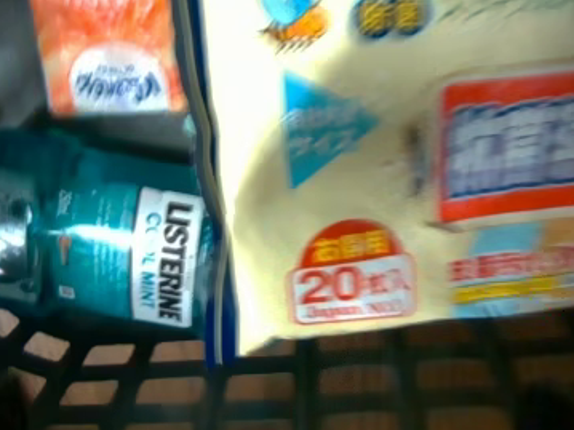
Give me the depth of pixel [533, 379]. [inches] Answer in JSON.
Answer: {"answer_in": 7.4}
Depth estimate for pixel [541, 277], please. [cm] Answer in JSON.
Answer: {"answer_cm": 17.8}
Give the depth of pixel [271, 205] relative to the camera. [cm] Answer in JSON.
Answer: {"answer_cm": 15.5}
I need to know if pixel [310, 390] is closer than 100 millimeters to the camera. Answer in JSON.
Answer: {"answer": false}
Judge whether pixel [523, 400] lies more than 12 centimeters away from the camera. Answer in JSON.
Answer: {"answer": true}
